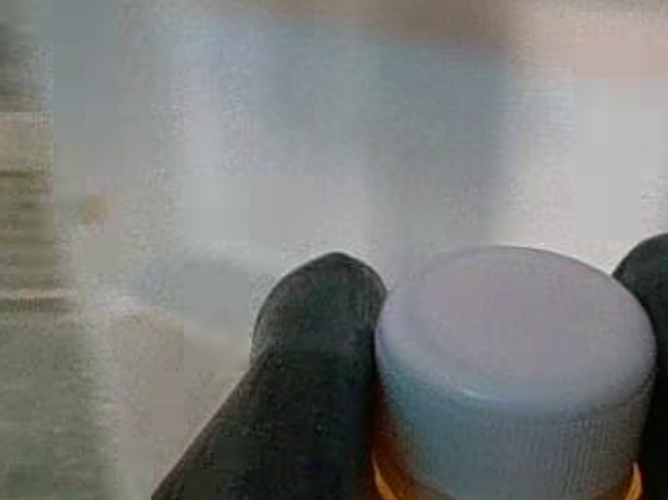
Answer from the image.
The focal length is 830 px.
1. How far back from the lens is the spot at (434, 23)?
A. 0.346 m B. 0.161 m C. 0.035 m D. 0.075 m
A
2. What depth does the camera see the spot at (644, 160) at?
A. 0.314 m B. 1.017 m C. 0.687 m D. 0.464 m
A
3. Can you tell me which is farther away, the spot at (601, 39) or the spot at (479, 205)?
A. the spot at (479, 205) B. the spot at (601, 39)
A
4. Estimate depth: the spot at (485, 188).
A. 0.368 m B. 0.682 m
A
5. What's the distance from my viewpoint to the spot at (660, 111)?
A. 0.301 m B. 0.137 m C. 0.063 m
A
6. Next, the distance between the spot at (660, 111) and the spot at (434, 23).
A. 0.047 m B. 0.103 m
B
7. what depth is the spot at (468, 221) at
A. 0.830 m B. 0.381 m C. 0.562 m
B
